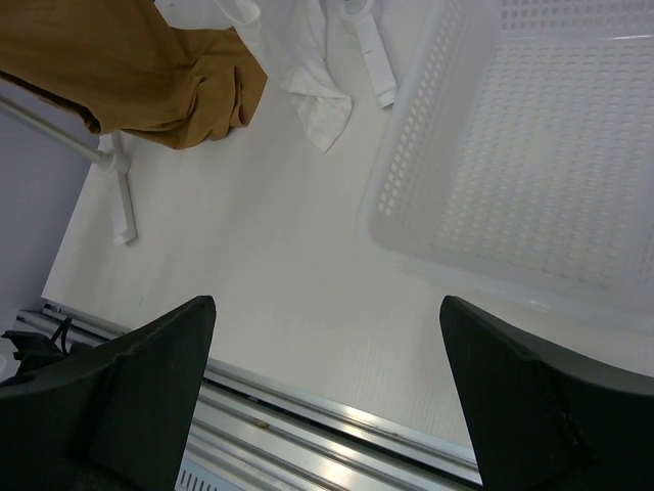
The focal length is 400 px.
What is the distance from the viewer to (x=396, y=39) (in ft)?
1.786

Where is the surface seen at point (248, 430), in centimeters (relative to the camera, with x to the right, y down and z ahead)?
(-10.0, 21.8, 48.3)

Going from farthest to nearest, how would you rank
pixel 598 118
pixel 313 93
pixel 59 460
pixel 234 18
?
pixel 313 93
pixel 234 18
pixel 598 118
pixel 59 460

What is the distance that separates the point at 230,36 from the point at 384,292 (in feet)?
1.792

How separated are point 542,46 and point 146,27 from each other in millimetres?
583

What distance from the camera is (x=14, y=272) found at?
0.757 meters

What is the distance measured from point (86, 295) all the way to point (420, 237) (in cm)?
59.9

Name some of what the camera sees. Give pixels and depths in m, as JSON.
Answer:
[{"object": "basket", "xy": [409, 154], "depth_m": 0.401}]

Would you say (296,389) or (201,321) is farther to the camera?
(296,389)

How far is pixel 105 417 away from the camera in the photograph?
0.077 m

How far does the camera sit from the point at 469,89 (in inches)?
18.00

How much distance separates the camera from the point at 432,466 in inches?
15.29

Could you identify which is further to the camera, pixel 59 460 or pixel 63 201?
pixel 63 201

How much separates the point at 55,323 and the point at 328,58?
66.5 centimetres

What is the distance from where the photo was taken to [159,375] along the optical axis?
10.1cm

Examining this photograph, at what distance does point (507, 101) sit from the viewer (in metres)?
0.445

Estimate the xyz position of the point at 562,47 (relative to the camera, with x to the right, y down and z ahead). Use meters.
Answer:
(0.253, -0.221, 0.432)

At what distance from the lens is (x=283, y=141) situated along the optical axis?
587 mm
